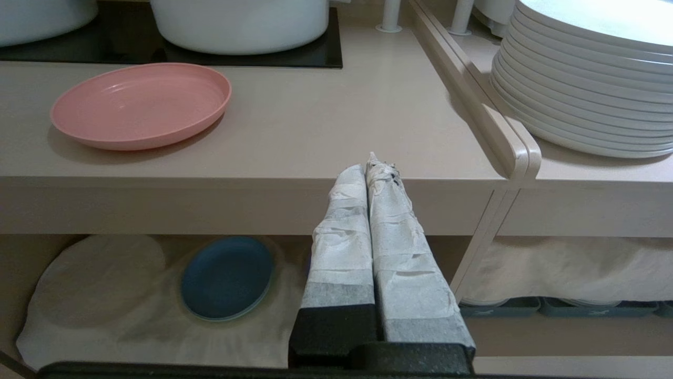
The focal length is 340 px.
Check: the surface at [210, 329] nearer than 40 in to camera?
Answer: Yes
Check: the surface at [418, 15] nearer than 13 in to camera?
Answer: No
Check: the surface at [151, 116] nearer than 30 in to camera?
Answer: Yes
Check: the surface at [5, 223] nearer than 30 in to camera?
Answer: Yes
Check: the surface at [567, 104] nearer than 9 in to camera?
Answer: No
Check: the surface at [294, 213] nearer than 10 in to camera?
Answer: No
